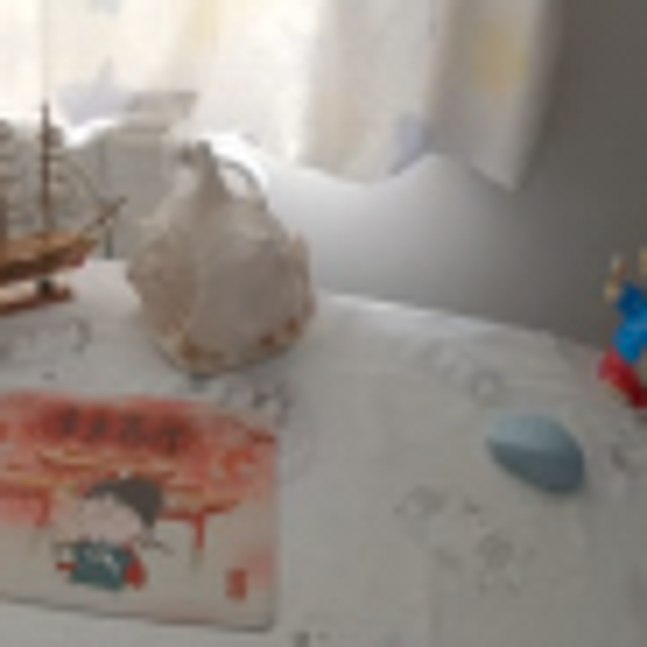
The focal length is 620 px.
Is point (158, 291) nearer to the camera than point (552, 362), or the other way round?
point (158, 291)

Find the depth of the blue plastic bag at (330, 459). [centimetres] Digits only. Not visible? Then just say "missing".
missing

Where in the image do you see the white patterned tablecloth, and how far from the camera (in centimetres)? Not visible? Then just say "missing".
(376, 615), 38.8 cm

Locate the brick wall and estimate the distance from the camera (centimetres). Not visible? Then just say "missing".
missing

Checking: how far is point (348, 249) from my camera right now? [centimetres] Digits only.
97.4

